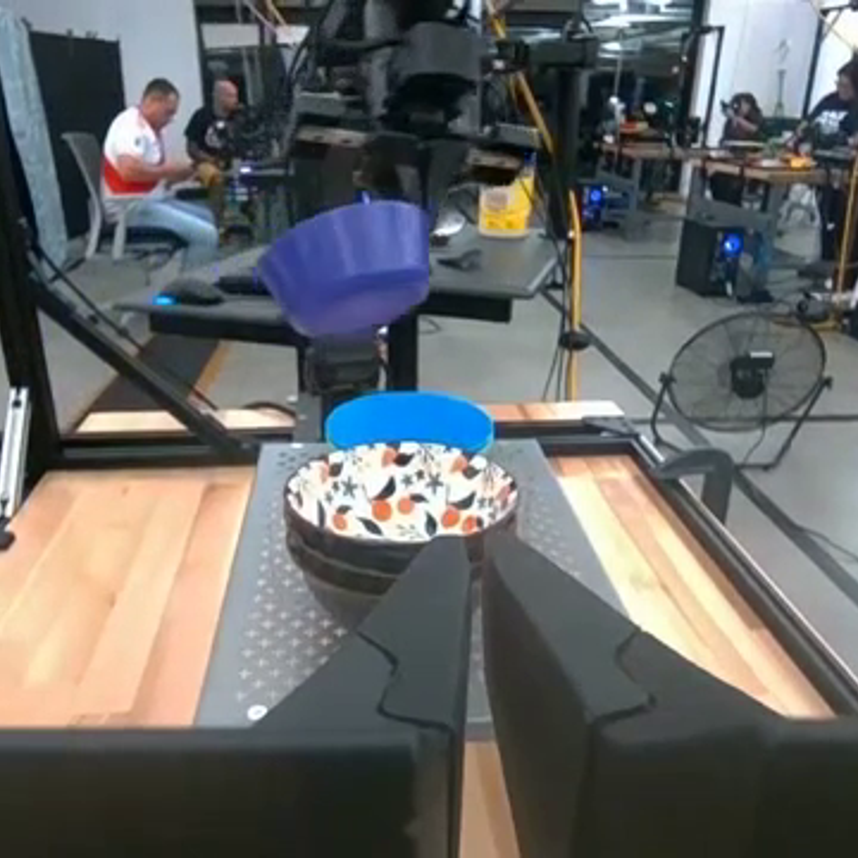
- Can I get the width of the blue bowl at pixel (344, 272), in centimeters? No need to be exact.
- That'd be about 11 centimeters.
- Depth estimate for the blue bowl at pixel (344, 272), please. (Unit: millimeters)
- I'd estimate 481 millimeters.
